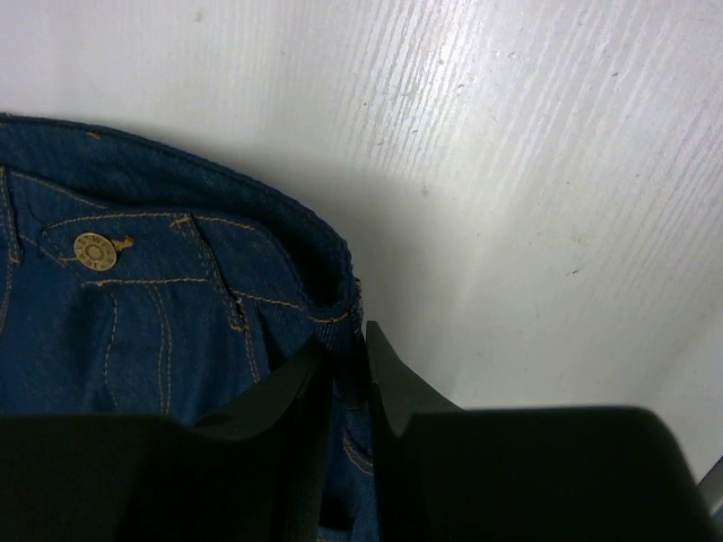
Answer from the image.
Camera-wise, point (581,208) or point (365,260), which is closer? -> point (581,208)
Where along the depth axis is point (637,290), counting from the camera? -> 0.165 m
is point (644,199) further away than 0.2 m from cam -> no
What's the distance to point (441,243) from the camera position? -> 0.183 m
